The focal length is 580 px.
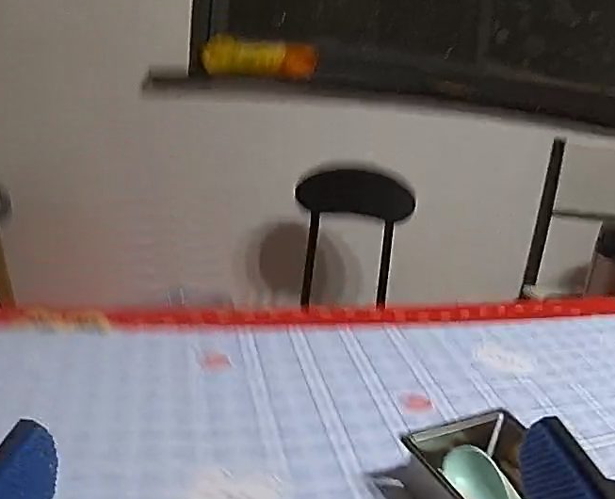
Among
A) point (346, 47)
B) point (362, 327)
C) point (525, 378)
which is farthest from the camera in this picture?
point (346, 47)

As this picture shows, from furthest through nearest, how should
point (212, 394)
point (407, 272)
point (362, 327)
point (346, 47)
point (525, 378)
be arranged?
1. point (407, 272)
2. point (346, 47)
3. point (362, 327)
4. point (525, 378)
5. point (212, 394)

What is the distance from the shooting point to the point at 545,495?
0.09 meters

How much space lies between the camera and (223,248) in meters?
1.34

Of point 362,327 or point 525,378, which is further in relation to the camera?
point 362,327

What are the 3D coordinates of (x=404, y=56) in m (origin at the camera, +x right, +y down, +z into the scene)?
(0.248, -0.490, 1.408)

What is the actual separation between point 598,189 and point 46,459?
5.618 feet

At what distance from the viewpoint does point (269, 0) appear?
4.182 ft

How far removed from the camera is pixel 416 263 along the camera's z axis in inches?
58.19

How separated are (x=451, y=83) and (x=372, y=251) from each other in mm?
486

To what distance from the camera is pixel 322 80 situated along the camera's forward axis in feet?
4.11

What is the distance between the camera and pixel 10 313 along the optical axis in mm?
548

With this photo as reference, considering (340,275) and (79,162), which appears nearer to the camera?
(79,162)

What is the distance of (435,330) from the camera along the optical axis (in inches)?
23.87

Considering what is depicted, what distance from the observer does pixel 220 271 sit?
136.2 centimetres

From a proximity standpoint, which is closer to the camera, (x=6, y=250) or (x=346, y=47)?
(x=6, y=250)

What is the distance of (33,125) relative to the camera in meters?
1.14

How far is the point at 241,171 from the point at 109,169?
295mm

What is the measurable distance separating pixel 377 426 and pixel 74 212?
1.00 m

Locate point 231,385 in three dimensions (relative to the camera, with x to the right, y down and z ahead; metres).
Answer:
(-0.064, 0.115, 0.478)

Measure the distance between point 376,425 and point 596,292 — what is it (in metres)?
1.14

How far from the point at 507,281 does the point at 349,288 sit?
0.49m

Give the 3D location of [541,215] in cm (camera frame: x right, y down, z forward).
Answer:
(64.8, -9.8, 151.9)
